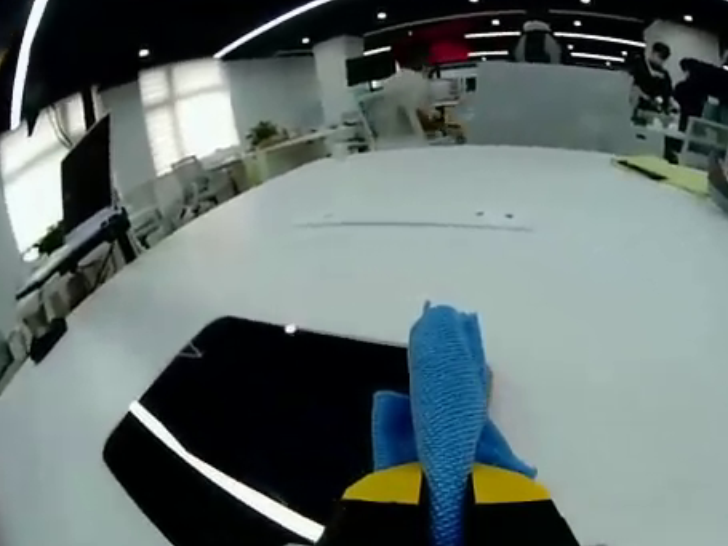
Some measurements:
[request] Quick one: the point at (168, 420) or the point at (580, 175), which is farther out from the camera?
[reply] point at (580, 175)
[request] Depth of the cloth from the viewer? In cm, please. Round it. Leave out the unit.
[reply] 10
